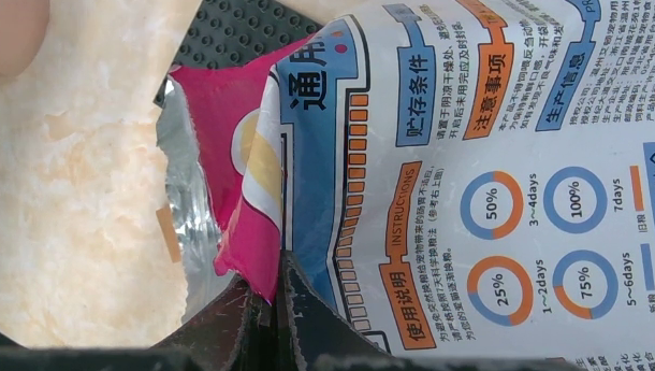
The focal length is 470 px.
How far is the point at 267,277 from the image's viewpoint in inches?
4.42

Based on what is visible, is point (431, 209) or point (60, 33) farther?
point (60, 33)

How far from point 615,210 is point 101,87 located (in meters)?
0.425

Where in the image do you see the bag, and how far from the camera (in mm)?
(517,148), 202 mm

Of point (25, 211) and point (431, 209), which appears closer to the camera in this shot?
point (431, 209)

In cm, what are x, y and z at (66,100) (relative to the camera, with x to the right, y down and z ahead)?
(-26.5, -8.6, 44.7)

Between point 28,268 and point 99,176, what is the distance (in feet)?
0.455

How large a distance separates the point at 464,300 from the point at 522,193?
5.2 centimetres

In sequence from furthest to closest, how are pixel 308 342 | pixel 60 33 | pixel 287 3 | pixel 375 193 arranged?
1. pixel 60 33
2. pixel 287 3
3. pixel 375 193
4. pixel 308 342

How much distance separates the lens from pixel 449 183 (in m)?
0.199

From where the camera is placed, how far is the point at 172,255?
410 millimetres

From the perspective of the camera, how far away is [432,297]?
0.194 meters

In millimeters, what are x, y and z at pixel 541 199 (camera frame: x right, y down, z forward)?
(90, 6, 205)

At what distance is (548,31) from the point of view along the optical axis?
0.184 meters

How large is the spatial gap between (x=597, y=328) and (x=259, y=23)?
0.314m

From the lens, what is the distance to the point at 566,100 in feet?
0.657

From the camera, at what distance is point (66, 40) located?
44.6 cm

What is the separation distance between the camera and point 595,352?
0.195m
